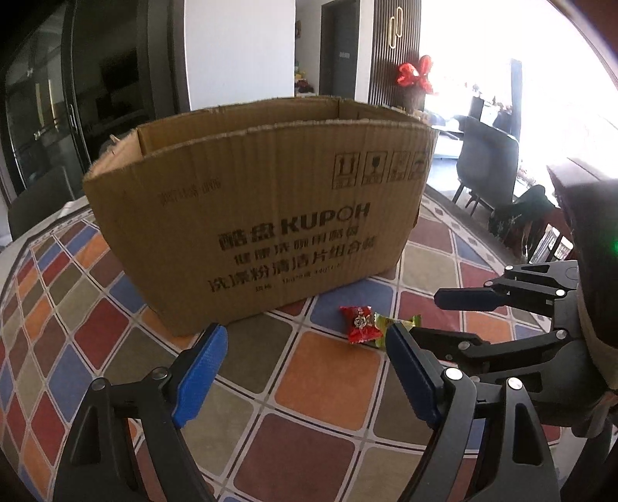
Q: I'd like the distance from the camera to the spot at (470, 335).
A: The photo places the spot at (470, 335) at a depth of 109 millimeters.
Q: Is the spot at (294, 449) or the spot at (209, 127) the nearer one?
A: The spot at (294, 449) and the spot at (209, 127) differ in depth, and the closer of them is the spot at (294, 449).
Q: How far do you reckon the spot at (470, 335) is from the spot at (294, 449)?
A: From the spot at (470, 335) to the spot at (294, 449) it is 135 millimeters.
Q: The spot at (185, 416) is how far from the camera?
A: The spot at (185, 416) is at a depth of 59 millimeters.
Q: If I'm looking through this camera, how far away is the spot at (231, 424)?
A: From the viewpoint of this photo, the spot at (231, 424) is 136 millimeters away.
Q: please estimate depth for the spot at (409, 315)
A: The estimated depth of the spot at (409, 315) from the camera is 204 millimeters.
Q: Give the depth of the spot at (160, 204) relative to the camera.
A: The camera is separated from the spot at (160, 204) by 100 millimeters.
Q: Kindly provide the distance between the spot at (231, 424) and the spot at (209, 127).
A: The Euclidean distance from the spot at (231, 424) to the spot at (209, 127) measures 263 millimeters.
